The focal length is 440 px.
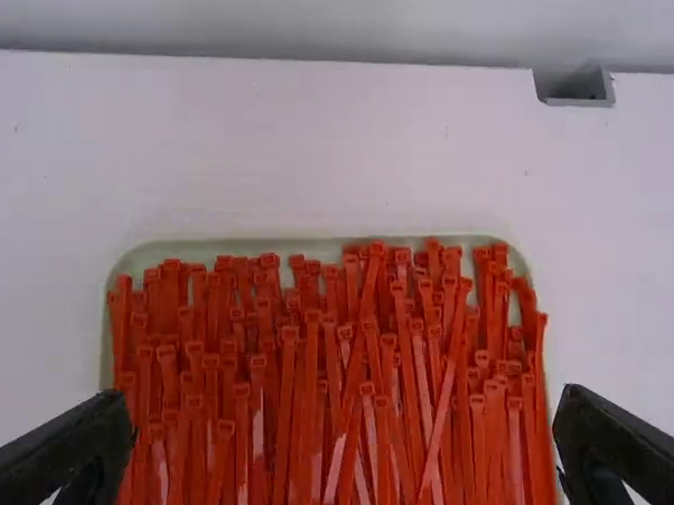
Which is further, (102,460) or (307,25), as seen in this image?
(307,25)

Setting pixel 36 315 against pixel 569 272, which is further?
pixel 569 272

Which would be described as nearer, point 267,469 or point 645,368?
point 267,469

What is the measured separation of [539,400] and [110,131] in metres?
0.32

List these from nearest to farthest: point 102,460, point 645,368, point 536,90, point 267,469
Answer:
point 102,460, point 267,469, point 645,368, point 536,90

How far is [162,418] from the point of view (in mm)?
231

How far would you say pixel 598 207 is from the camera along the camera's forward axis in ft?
1.04

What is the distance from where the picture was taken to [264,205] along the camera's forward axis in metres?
0.28

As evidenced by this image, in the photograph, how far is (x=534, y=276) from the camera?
0.30m

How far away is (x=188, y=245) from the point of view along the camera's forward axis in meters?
0.26

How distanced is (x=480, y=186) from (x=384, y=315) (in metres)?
0.12

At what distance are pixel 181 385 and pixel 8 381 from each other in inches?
3.77

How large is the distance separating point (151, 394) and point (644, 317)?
0.32 metres

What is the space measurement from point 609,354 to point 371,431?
17.5 centimetres

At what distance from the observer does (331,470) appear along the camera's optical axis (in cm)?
23.4

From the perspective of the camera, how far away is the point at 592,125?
0.33 m

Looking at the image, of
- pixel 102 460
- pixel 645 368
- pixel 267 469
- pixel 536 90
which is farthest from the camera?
pixel 536 90

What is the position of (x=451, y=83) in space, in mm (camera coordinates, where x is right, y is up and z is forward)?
(86, 126, 324)

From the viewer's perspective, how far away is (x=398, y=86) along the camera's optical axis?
1.040 ft

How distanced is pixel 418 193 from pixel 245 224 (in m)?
0.12

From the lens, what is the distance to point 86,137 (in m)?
0.28

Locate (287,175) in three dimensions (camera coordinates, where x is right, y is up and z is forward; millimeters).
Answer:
(-33, 51, 289)

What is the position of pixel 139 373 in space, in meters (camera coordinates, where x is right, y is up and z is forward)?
(-0.108, -0.066, 0.239)
